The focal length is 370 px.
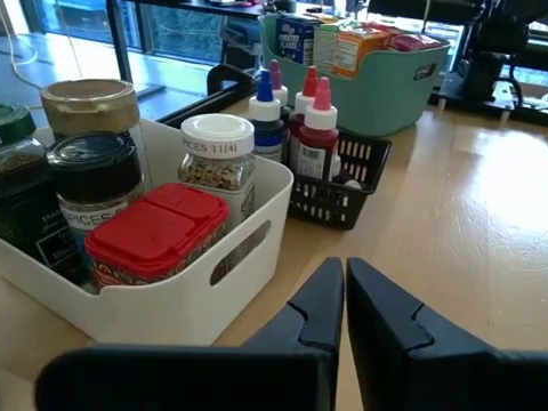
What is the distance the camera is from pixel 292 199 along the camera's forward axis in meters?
0.33

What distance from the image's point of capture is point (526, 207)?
0.37m

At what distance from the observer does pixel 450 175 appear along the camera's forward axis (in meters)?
0.41

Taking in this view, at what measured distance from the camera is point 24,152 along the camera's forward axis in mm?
243

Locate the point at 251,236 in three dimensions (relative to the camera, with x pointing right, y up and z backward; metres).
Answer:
(-0.014, -0.021, -0.244)

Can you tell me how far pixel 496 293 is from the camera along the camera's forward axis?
10.46 inches

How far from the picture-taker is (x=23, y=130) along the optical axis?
24.0 cm

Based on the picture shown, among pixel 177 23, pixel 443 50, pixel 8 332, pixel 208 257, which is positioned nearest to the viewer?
pixel 208 257

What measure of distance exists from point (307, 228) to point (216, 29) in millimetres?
3559

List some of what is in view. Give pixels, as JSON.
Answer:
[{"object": "white plastic bin", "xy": [225, 268]}, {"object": "black wire basket", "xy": [332, 194]}]

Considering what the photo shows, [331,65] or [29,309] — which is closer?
[29,309]

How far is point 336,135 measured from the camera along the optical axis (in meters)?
0.32

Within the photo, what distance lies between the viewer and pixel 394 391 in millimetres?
61

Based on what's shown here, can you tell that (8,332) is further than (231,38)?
No

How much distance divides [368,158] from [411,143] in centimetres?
13.6

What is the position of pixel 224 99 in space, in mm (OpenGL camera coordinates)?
(-75, 163, -581)

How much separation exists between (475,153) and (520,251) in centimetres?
19.9

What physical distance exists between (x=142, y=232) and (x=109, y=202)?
44 millimetres
